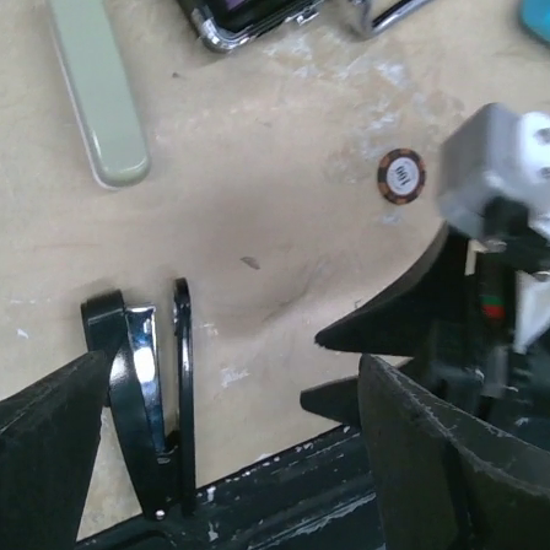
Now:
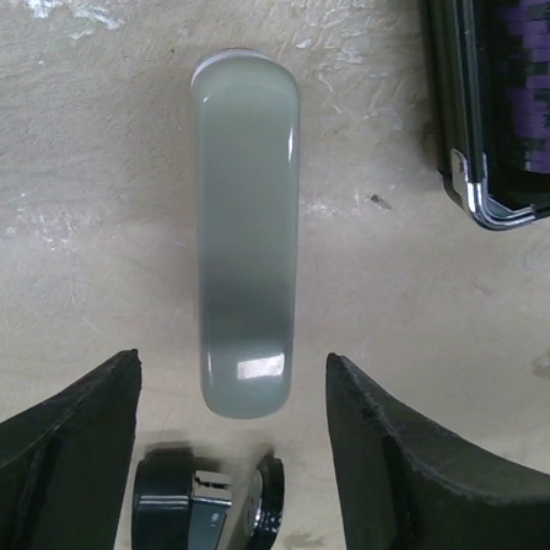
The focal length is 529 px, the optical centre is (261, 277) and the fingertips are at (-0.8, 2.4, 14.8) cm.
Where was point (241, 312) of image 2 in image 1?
[104, 109]
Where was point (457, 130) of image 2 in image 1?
[188, 0]
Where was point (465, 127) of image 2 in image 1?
out of view
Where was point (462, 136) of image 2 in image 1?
[191, 1]
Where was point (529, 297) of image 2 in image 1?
[296, 124]
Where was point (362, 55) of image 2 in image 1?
out of view
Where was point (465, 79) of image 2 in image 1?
out of view
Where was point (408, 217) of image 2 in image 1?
[199, 84]
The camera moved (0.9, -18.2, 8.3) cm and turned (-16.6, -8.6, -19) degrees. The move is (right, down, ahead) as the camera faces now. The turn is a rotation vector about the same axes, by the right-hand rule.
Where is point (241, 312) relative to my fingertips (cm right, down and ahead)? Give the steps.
Match in image 1: (104, 109)
Lens distortion: small
Without the rotation = (104, 109) rotated by (16.6, 8.6, 19) degrees = (267, -110)
Disparity in y = -110 - 312 = -422 px
Pixels from centre = -110 - 277 = -387 px
Depth = (focal length * move down - pixels from centre * move ahead) / disparity = (529 * (-18.2) - (-387) * 8.3) / (-422) = (-9627.8 - (-3212.1)) / (-422) = -6415.7 / (-422) = 15.2 cm
Right of the camera = (x - centre x) * depth / focal length = (241 - 261) * 15.2 / 529 = -0.6 cm
Down from the camera = (y - centre y) * depth / focal length = (312 - 277) * 15.2 / 529 = 1.0 cm
From the fingertips = (right, down, depth) - fingertips = (-0.6, 1.0, 15.2) - (-0.8, 2.4, 14.8) = (0.2, -1.4, 0.4) cm
Between the fingers? maybe
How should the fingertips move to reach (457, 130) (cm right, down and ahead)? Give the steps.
Match in image 1: (188, 0)
Lens distortion: small
Without the rotation = (188, 0) rotated by (16.6, 8.6, 19) degrees = (406, -235)
Disparity in y = -235 - 130 = -365 px
Pixels from centre = -235 - 277 = -512 px
Depth = (focal length * move down - pixels from centre * move ahead) / disparity = (529 * (-18.2) - (-512) * 8.3) / (-365) = (-9627.8 - (-4249.6)) / (-365) = -5378.2 / (-365) = 14.7 cm
Right of the camera = (x - centre x) * depth / focal length = (457 - 261) * 14.7 / 529 = 5.4 cm
Down from the camera = (y - centre y) * depth / focal length = (130 - 277) * 14.7 / 529 = -4.1 cm
From the fingertips = (right, down, depth) - fingertips = (5.4, -4.1, 14.7) - (-0.8, 2.4, 14.8) = (6.2, -6.5, -0.1) cm
Between the fingers? no
